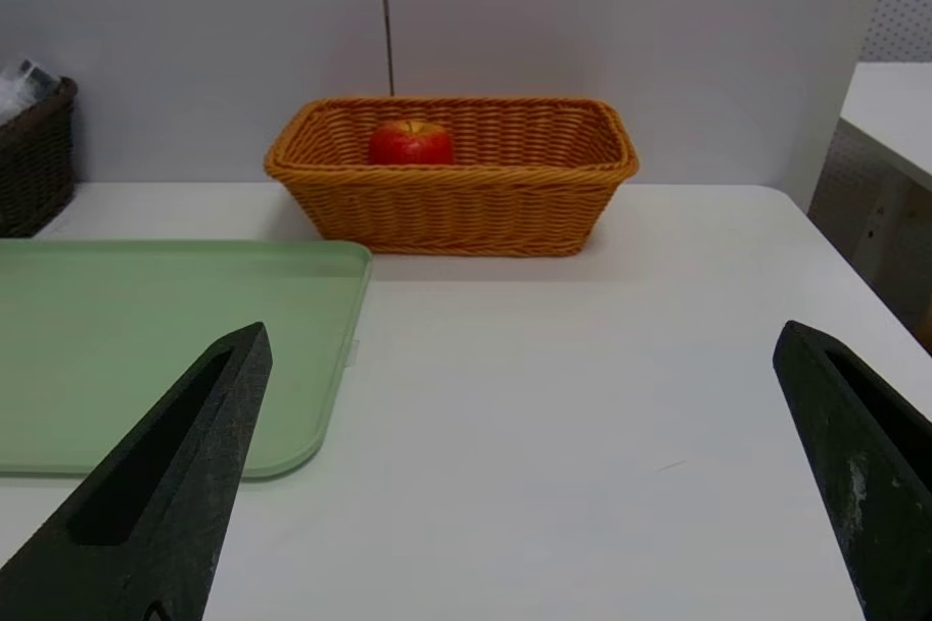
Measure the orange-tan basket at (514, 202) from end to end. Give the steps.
Actual span ≈ 26.7 cm
Opposite edges: (270, 175), (626, 177)
Span in the image = √((626 − 270)² + (177 − 175)²) = 356 px
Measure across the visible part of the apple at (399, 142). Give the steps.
Actual span ≈ 7.3 cm
Opposite edges: (369, 142), (451, 142)
Span in the image = 451 − 369 = 82 px
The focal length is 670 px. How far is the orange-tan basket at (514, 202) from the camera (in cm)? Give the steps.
Distance from the camera = focal length × actual span / span in the image = 670 × 26.7 / 356 = 50.2 cm
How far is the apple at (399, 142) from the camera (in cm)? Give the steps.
Distance from the camera = focal length × actual span / span in the image = 670 × 7.3 / 82 = 59.6 cm
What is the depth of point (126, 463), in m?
0.084
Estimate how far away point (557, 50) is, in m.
0.616
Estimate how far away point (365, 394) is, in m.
0.424
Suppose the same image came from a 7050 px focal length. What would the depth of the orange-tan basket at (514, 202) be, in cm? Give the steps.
Distance from the camera = focal length × actual span / span in the image = 7050 × 26.7 / 356 = 528.8 cm
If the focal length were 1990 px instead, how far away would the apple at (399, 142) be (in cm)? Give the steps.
Distance from the camera = focal length × actual span / span in the image = 1990 × 7.3 / 82 = 177.2 cm
